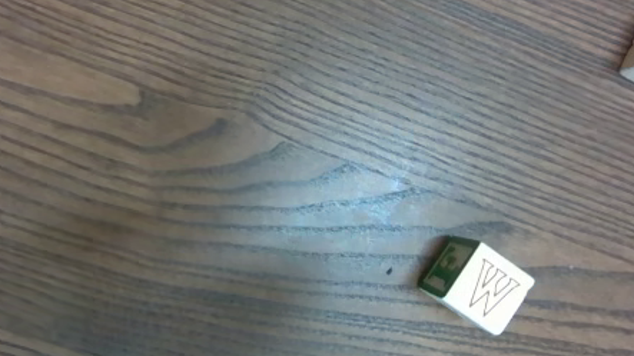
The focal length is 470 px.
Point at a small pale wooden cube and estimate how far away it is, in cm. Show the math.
Pixel: (474, 282)
Edge pixels: (456, 313), (496, 253)
Size in the image = √((496 − 456)² + (313 − 253)²) = 72 px
True size ≈ 3.0 cm
Depth = focal length × true size / size in the image = 470 × 3.0 / 72 = 19.6 cm
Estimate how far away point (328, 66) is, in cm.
21.4
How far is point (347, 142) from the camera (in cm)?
21.7
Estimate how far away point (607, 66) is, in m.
0.23
